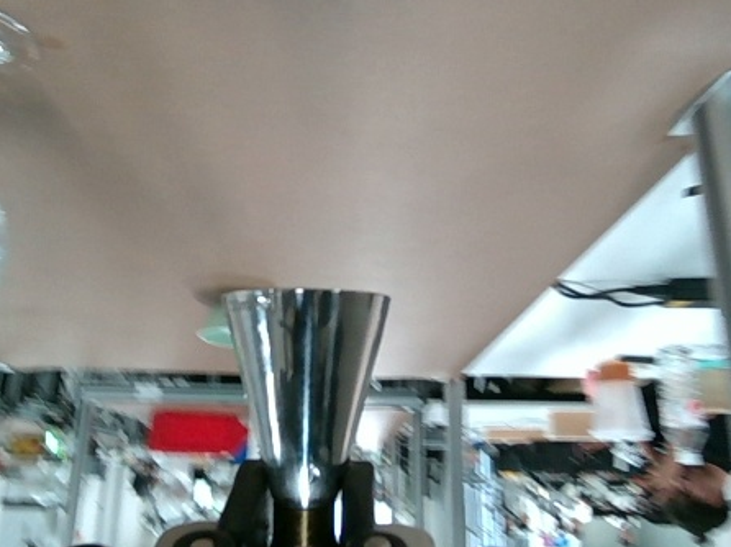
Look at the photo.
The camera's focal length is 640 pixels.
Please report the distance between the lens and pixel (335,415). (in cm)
13.6 centimeters.
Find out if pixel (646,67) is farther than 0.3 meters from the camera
Yes.
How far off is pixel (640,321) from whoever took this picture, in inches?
42.8 inches.
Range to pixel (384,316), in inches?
5.6 inches.
